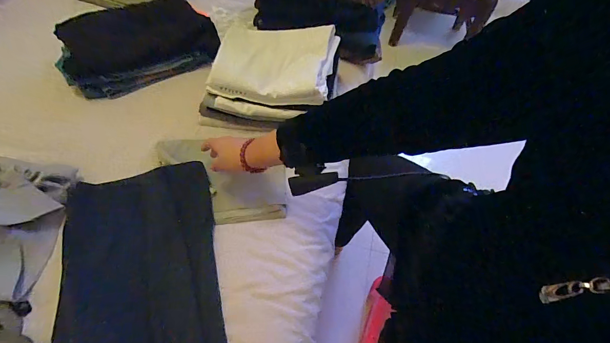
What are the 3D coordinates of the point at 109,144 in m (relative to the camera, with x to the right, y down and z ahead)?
(-0.536, -0.074, 0.862)

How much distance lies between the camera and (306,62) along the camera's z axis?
640 millimetres

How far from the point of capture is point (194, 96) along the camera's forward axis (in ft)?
3.395

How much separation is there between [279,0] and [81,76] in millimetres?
466

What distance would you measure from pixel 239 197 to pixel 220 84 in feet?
0.748

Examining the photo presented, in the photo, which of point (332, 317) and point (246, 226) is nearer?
point (246, 226)

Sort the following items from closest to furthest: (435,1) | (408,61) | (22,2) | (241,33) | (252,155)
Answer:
(252,155)
(241,33)
(22,2)
(435,1)
(408,61)

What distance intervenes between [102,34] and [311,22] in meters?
0.469

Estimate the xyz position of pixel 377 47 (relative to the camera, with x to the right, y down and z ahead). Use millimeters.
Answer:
(187, -320, 809)

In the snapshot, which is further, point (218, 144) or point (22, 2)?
point (22, 2)

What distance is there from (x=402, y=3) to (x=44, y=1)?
1464 millimetres

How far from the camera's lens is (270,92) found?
23.82 inches

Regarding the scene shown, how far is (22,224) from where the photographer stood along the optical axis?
19.54 inches

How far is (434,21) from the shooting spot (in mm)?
1650

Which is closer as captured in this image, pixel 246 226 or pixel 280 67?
pixel 246 226

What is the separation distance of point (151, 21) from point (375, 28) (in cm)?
51.9

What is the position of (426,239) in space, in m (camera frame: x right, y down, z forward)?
(0.195, 0.110, 0.505)

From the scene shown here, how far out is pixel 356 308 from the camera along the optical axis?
1.030m

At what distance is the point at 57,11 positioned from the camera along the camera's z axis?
3.286ft

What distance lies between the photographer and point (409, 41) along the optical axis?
5.564 ft

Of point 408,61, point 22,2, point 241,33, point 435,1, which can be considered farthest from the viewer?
point 408,61

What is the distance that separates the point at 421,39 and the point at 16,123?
1.724 metres

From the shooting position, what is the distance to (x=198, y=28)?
2.399 feet
